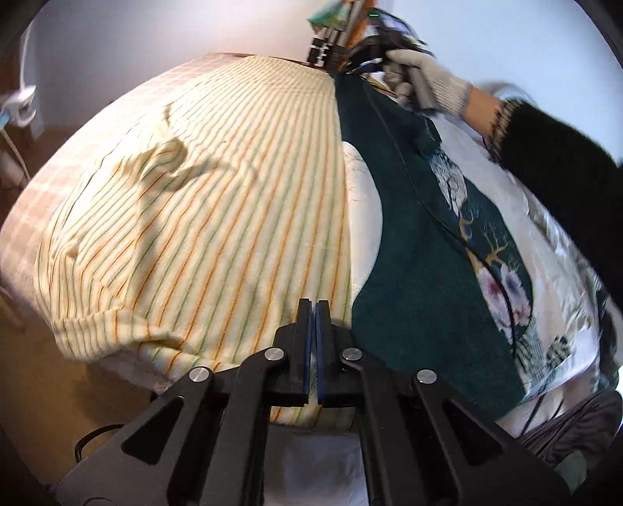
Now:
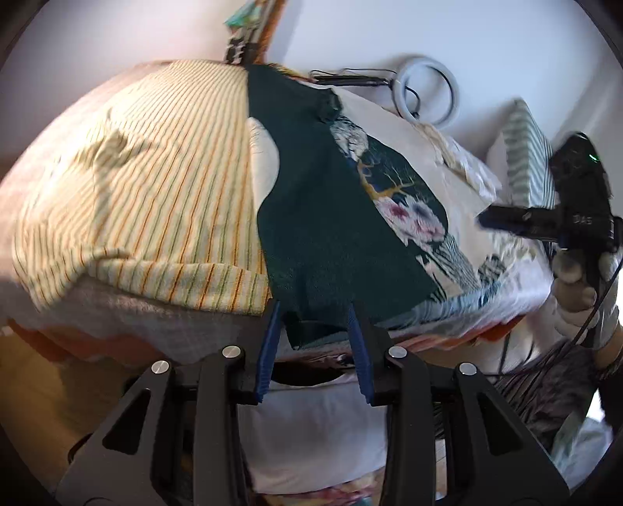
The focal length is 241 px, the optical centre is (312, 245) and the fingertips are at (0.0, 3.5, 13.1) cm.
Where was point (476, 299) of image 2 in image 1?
[538, 388]
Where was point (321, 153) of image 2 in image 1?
[424, 202]
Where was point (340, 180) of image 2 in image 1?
[444, 245]
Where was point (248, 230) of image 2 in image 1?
[343, 318]
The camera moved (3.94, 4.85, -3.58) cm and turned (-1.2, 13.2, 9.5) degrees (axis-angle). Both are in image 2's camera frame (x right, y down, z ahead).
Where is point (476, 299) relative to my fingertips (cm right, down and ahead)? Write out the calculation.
Same point in image 1: (538, 388)
Lens distortion: too large to triangulate
Depth by eye ≈ 22.1 cm
Right of the camera ≈ 18.7 cm
Down from the camera ≈ 6.2 cm
Offset = (right, down, depth) − fingertips = (18.7, 6.2, 22.1) − (0.0, 3.5, 13.1) = (18.7, 2.7, 9.0) cm
Between the fingers? no
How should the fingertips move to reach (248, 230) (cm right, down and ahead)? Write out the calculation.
Same point in image 1: (343, 318)
Lens distortion: small
With the camera's turn undone = (343, 318) rotated by (1.2, -13.2, -9.5) degrees = (299, 310)
Parallax in y = 310 − 230 = 80 px
Pixels from centre = 310 − 245 = 65 px
Depth = (focal length × move down − pixels from centre × move ahead) / parallax = (241 × 4.85 − 65 × (-3.58)) / 80 = (1168.85 − (-232.7)) / 80 = 1401.55 / 80 = 17.5 cm
Right of the camera ≈ -4.8 cm
Down from the camera ≈ -1.1 cm
Offset = (right, down, depth) − fingertips = (-4.8, -1.1, 17.5) − (0.0, 3.5, 13.1) = (-4.8, -4.6, 4.4) cm
Between the fingers? no
